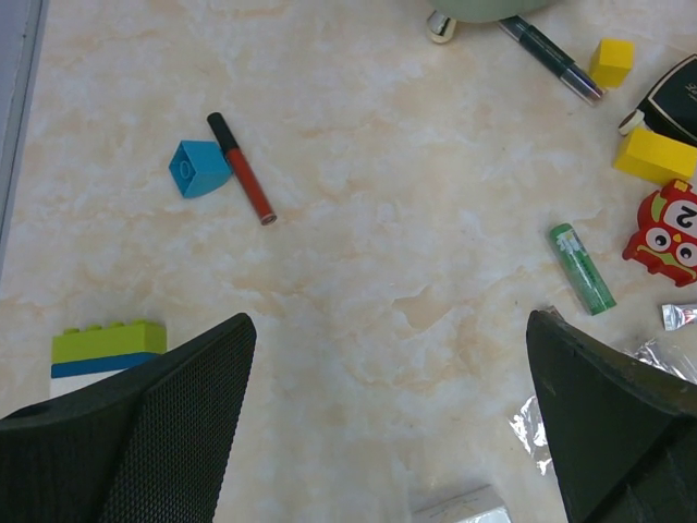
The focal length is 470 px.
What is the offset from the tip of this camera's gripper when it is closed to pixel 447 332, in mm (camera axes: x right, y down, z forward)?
(58, 32, 187)

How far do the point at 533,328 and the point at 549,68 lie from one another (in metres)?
0.32

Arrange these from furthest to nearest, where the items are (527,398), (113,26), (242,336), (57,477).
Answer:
1. (113,26)
2. (527,398)
3. (242,336)
4. (57,477)

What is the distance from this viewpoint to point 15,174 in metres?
0.41

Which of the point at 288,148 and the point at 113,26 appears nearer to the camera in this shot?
the point at 288,148

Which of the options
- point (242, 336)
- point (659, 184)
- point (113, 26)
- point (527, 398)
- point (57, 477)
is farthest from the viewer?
point (113, 26)

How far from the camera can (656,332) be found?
12.48 inches

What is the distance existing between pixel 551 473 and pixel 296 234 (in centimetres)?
24.8

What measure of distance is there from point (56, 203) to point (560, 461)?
16.43 inches

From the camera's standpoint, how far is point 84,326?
1.212ft

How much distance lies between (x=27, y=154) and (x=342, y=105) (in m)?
0.27

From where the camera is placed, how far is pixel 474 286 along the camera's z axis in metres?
0.34

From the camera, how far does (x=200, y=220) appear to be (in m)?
0.38

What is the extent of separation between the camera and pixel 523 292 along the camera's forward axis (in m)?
0.34

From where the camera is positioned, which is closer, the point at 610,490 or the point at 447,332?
the point at 610,490

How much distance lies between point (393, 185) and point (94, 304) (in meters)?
0.25

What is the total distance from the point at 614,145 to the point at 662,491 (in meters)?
0.35

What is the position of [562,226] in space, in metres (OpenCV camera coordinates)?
(0.157, -0.026, 0.331)

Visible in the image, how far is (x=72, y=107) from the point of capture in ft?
1.39

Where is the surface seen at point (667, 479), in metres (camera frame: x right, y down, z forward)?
(0.050, 0.035, 0.069)

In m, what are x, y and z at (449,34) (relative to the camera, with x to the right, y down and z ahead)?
(0.085, -0.192, 0.389)

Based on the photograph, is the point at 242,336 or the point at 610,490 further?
the point at 242,336

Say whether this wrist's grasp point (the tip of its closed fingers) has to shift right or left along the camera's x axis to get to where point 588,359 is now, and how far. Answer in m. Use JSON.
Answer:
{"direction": "right", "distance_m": 0.039}

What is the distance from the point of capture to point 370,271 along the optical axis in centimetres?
35.4

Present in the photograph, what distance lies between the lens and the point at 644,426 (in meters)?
0.08

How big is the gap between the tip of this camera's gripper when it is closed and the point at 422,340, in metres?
0.20

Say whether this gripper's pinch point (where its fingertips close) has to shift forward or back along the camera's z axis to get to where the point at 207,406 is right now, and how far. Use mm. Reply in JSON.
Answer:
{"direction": "back", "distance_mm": 35}
